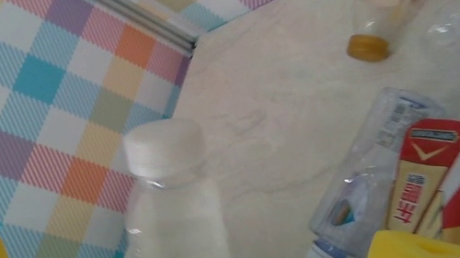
Judging from the image, the orange cap at (365, 48) is about 4.3 cm long.
